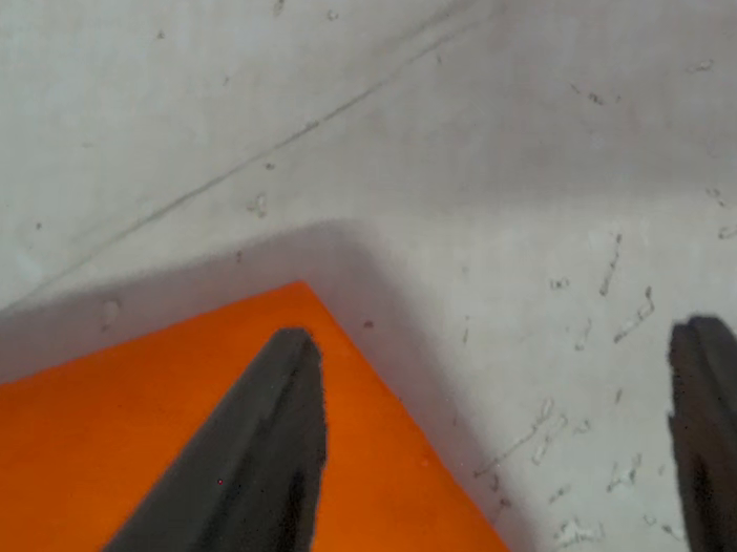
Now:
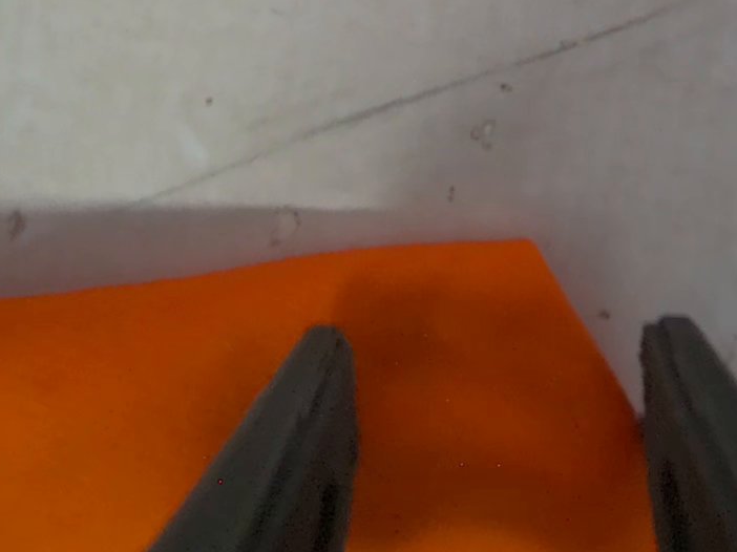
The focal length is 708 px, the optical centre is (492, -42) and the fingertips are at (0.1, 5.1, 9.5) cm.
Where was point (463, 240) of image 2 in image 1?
[254, 294]
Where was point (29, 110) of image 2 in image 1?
out of view
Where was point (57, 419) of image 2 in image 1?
out of view
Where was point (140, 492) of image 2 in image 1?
out of view
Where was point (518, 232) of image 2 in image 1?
[293, 276]
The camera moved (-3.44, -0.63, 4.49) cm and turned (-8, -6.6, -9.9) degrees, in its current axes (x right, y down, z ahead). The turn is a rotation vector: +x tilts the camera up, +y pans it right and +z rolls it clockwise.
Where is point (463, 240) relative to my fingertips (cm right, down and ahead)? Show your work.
Match in image 1: (254, 294)
Lens distortion: small
Corrected for the turn = (254, 294) rotated by (8, 6.6, 9.9) degrees = (310, 137)
Shift in x = 310 - 463 = -153 px
Pixels from centre = 310 - 492 = -182 px
Depth = (focal length * move right - pixels from centre * move ahead) / shift = (708 * (-3.44) - (-182) * 4.49) / (-153) = (-2435.52 - (-817.18)) / (-153) = -1618.34 / (-153) = 10.6 cm
Right of the camera ~ -0.4 cm
Down from the camera ~ 3.9 cm
From the fingertips = (right, down, depth) - fingertips = (-0.4, 3.9, 10.6) - (0.1, 5.1, 9.5) = (-0.5, -1.2, 1.1) cm
Between the fingers? maybe
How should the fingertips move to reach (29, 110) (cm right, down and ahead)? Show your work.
Match in image 1: out of view, so can't triangulate
Depth by eye ~ 10.8 cm
Right of the camera = (x - centre x) * depth / focal length = (29 - 492) * 10.8 / 708 = -7.1 cm
Down from the camera = (y - centre y) * depth / focal length = (110 - (-42)) * 10.8 / 708 = 2.3 cm
From the fingertips = (right, down, depth) - fingertips = (-7.1, 2.3, 10.8) - (0.1, 5.1, 9.5) = (-7.2, -2.8, 1.3) cm
Between the fingers? no
